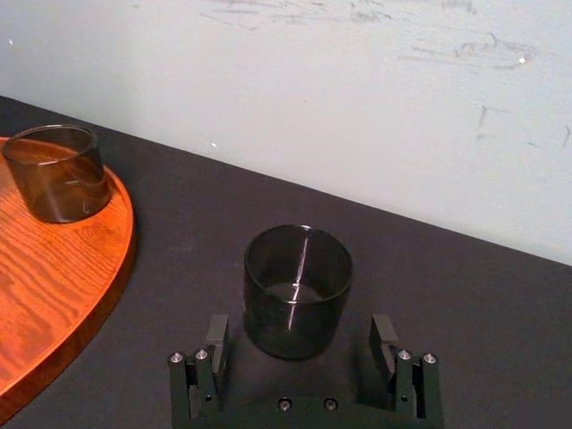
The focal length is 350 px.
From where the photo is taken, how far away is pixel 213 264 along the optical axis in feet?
0.93

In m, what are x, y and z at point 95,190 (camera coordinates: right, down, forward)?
(-0.166, -0.025, 0.301)

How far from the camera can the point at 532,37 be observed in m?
0.26

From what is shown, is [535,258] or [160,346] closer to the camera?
[160,346]

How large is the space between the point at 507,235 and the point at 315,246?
0.714 ft

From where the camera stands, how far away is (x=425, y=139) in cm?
32.4

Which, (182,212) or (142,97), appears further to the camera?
(142,97)

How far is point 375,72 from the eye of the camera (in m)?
0.31

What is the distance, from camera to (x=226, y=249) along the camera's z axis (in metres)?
0.30

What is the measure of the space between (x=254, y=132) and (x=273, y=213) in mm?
99

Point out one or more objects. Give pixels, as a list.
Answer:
- glass [298, 290]

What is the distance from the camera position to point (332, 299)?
0.20 m

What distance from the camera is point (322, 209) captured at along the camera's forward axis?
36.3cm

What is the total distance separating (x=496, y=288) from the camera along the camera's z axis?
0.976 feet

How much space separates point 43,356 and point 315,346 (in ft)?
0.51

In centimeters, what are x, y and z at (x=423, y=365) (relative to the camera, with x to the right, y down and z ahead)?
(5.7, 6.1, 14.7)

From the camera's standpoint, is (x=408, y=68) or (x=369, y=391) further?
(x=408, y=68)

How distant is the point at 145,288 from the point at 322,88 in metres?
0.23
